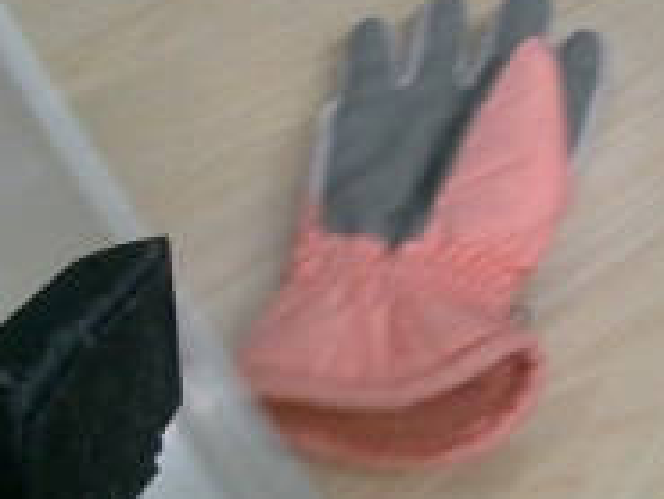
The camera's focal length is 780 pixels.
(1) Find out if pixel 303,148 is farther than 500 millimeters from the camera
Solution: No
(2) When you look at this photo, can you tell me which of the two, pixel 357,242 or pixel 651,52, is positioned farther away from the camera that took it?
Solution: pixel 651,52
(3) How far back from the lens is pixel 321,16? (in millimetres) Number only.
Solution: 363
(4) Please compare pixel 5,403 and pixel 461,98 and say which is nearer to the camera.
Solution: pixel 5,403
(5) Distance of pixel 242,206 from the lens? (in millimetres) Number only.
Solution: 313
